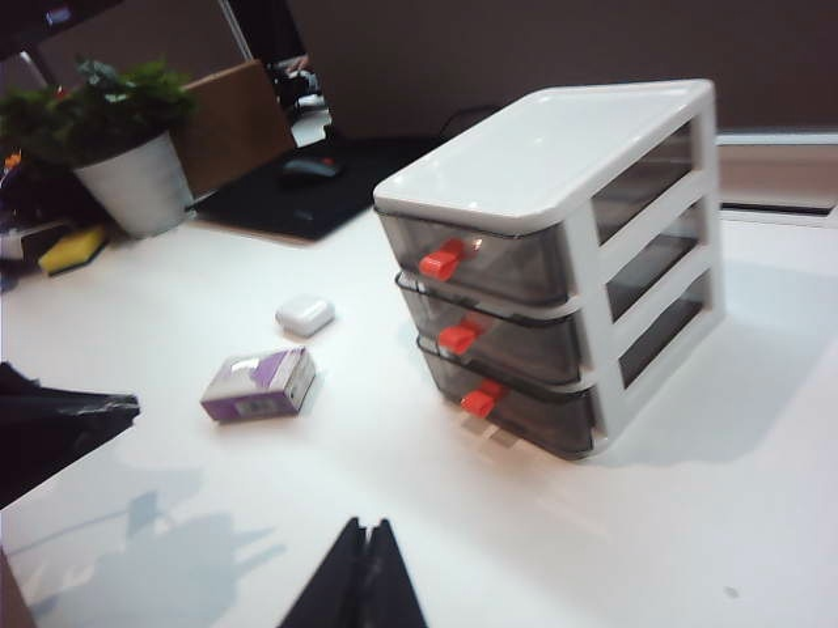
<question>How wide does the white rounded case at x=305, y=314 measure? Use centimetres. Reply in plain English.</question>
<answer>For the white rounded case at x=305, y=314, the width is 4.8cm.</answer>
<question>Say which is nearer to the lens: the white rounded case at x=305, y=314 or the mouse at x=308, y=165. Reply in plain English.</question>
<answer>Of the white rounded case at x=305, y=314 and the mouse at x=308, y=165, the lower depth value goes to the white rounded case.</answer>
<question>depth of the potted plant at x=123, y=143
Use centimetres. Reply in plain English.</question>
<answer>Relative to the camera, the potted plant at x=123, y=143 sits at a depth of 91.4cm.</answer>
